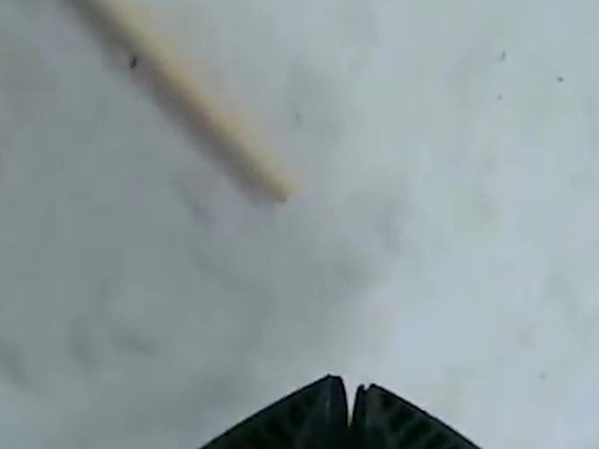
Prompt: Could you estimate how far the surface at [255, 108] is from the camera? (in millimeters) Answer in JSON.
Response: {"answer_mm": 159}

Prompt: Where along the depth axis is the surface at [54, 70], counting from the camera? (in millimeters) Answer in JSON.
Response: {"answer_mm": 155}

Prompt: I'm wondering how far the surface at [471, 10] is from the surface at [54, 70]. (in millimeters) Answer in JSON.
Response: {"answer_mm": 85}

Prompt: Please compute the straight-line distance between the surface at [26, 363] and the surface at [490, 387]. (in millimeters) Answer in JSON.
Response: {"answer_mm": 97}

